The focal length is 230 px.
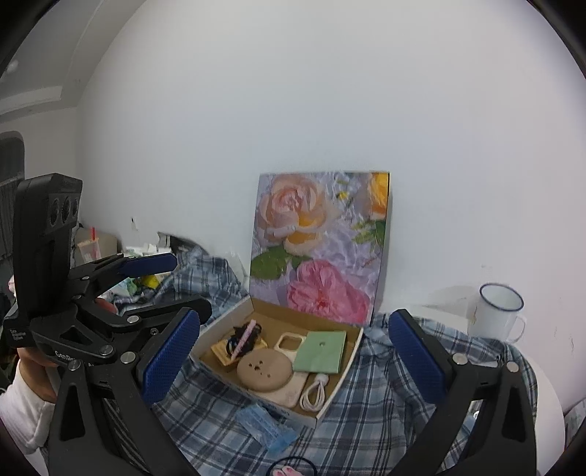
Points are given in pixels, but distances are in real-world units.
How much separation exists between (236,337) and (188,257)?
352mm

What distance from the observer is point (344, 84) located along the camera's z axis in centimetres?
39.6

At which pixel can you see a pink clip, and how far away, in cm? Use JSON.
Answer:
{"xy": [244, 336], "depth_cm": 34.8}

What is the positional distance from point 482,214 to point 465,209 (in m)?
0.04

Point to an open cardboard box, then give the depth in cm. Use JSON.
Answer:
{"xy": [342, 377], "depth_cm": 25.6}

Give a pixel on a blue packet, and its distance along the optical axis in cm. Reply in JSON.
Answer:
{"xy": [266, 425], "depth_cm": 19.8}

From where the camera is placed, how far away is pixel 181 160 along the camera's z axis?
67.1 centimetres

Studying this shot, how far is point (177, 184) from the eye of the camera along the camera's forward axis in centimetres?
71.0

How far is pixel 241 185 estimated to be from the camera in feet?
1.92

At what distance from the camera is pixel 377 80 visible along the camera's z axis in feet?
1.19

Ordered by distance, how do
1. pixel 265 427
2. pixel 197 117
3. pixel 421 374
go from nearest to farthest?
pixel 421 374 → pixel 265 427 → pixel 197 117

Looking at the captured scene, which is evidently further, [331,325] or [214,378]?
[331,325]

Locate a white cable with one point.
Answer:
(314, 395)

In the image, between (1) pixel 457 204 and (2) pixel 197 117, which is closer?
(1) pixel 457 204

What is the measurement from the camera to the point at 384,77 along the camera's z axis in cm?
35.2

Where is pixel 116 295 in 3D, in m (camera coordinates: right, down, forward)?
(-0.471, 0.137, 0.456)

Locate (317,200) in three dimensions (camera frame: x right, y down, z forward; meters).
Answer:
(0.051, -0.088, 0.448)

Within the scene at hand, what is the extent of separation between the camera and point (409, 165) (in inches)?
15.49

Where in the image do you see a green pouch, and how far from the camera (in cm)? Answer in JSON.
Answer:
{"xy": [322, 352], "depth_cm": 32.2}

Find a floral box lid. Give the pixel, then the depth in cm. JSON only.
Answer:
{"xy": [322, 245], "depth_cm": 44.3}

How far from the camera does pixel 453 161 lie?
0.35 metres

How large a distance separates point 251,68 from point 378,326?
69.3cm

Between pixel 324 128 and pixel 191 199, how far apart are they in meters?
0.49
